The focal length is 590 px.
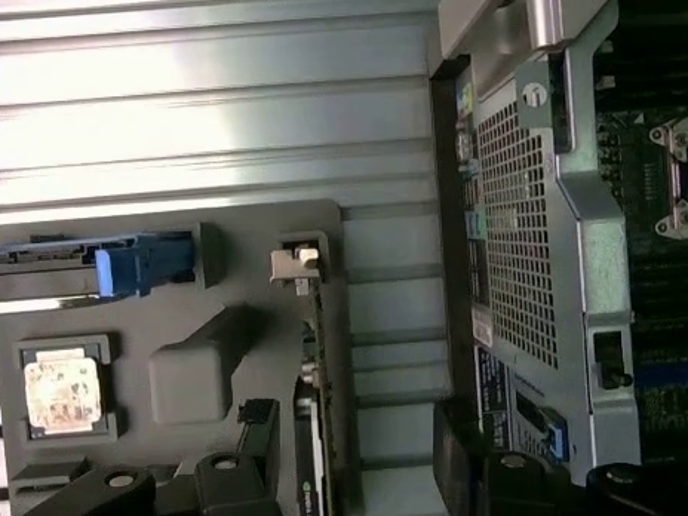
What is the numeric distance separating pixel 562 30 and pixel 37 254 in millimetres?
202

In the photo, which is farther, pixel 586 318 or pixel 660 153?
pixel 660 153

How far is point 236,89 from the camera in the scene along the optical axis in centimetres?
36.1

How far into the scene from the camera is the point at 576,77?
0.212 metres

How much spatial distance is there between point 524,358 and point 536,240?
2.36 inches

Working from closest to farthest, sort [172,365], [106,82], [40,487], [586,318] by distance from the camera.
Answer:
[586,318] → [172,365] → [40,487] → [106,82]

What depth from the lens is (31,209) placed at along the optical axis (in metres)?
0.362

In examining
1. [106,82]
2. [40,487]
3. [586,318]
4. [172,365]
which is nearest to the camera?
[586,318]

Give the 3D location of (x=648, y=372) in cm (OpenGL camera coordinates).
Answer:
(18.5, -7.0, -35.7)

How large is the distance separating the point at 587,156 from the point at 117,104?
0.917ft

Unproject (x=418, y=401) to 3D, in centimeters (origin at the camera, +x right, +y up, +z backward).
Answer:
(4.8, -9.1, -37.5)

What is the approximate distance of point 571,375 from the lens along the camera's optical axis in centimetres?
21.6

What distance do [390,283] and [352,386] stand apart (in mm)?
69

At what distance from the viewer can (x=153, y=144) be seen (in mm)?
361

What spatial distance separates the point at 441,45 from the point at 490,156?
0.071 metres

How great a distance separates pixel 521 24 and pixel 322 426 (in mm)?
203

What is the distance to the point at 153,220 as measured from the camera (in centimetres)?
35.8

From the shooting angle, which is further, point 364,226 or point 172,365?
point 364,226

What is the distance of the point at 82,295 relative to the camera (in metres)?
0.210

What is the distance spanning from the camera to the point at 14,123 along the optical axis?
0.358 m

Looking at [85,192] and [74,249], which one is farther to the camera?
[85,192]

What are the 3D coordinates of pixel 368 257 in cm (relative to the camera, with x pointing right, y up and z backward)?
(1.5, 0.1, -36.8)

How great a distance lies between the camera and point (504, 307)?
292 mm
